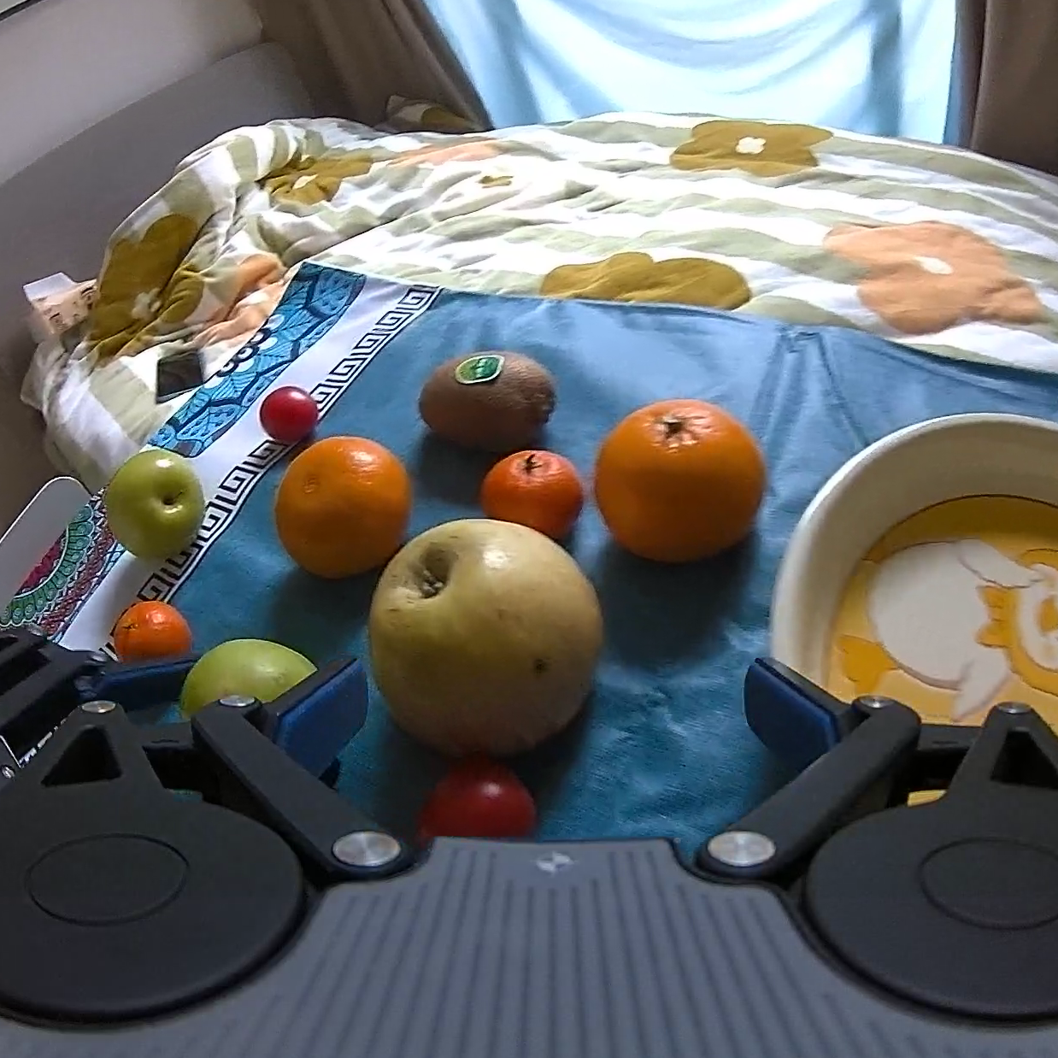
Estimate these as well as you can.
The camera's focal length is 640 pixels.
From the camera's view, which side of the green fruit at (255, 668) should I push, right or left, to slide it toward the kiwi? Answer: left
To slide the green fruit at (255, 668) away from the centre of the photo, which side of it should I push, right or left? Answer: right
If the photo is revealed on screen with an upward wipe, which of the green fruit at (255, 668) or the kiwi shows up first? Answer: the green fruit
